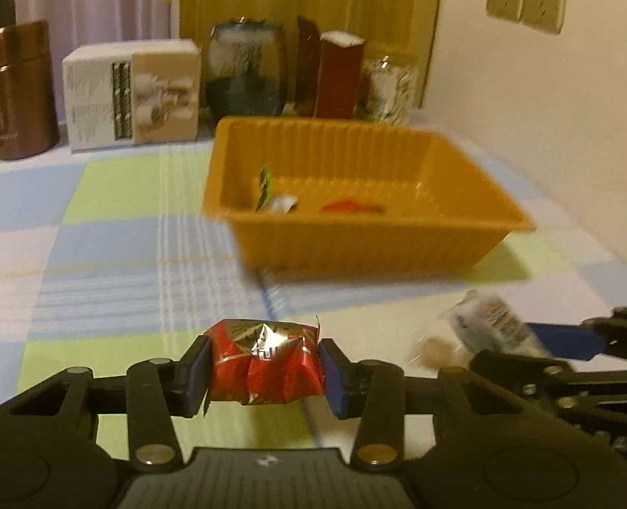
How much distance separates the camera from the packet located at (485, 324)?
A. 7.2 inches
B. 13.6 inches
A.

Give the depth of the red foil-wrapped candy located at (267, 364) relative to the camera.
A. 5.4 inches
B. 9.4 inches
A.

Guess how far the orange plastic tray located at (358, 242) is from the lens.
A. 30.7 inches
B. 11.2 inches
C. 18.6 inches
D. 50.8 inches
B.

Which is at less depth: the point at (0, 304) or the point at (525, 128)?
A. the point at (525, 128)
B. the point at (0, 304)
B.

